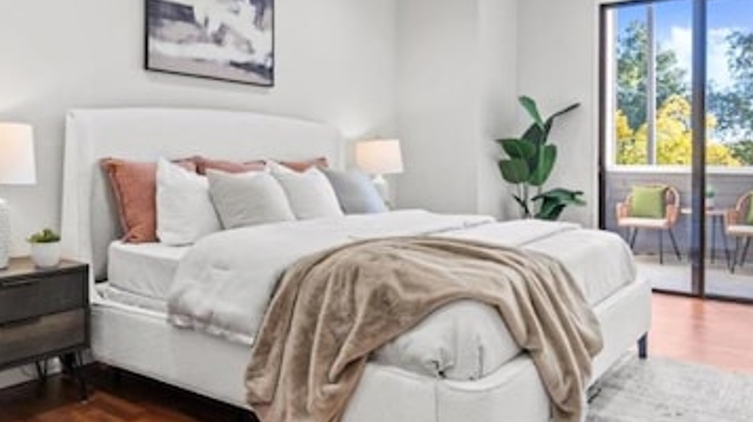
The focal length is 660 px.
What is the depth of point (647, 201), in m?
5.395
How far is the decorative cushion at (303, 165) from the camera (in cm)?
437.3
